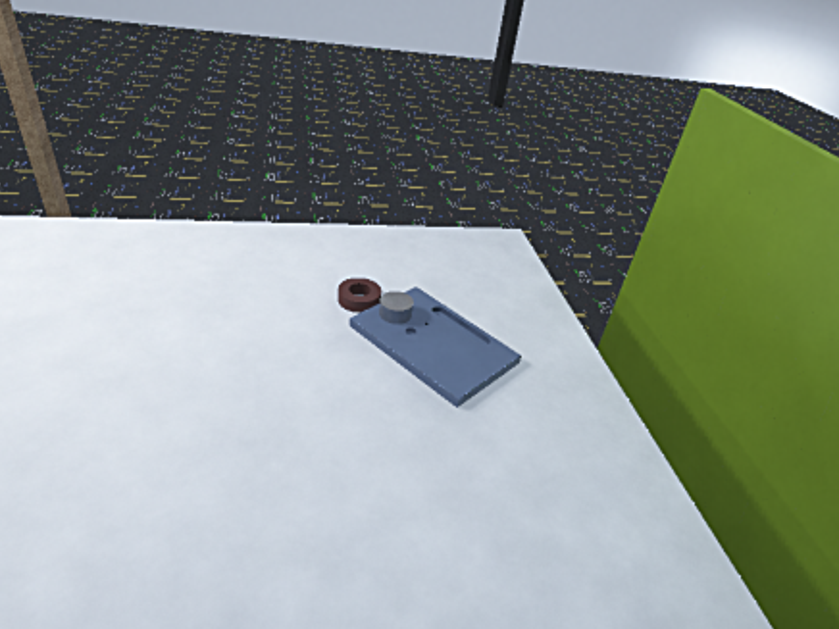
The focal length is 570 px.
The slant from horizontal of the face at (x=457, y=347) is 1°.
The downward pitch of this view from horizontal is 37°.
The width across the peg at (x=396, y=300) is 45 mm.
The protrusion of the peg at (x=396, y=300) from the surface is 23 mm.
